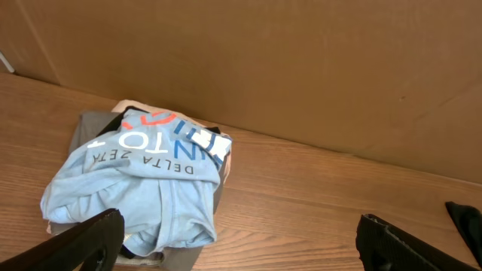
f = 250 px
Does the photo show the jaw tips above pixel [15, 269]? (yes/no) Yes.
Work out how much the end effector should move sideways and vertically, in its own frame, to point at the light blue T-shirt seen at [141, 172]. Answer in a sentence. Move 13.4 centimeters to the left and 11.4 centimeters down.
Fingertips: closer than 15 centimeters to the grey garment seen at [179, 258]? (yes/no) No
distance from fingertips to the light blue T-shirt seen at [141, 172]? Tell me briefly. Approximately 26.7 centimeters.
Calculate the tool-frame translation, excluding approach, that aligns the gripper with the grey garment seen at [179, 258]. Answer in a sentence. The alignment correction needed for the grey garment seen at [179, 258] in the tool frame is 10.6 centimeters to the left and 29.7 centimeters down.
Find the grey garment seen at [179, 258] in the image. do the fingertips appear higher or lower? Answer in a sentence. The fingertips are higher in the image.
